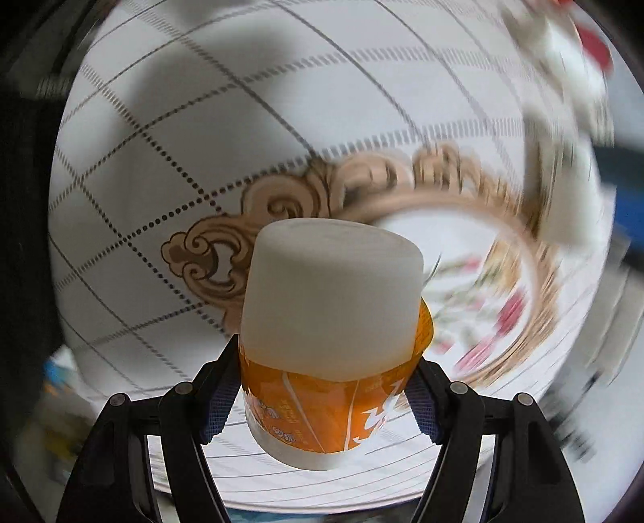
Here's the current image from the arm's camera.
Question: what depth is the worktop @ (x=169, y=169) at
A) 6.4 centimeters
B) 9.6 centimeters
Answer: B

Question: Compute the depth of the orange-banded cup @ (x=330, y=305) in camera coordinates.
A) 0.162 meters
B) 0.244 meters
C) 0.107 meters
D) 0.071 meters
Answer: D

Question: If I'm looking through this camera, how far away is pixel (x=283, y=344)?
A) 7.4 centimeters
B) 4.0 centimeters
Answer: A

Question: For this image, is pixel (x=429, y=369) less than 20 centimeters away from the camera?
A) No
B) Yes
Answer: B

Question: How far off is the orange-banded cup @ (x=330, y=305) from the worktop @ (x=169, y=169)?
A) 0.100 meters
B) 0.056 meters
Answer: A

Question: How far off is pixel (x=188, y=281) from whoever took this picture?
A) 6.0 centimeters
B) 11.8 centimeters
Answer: B

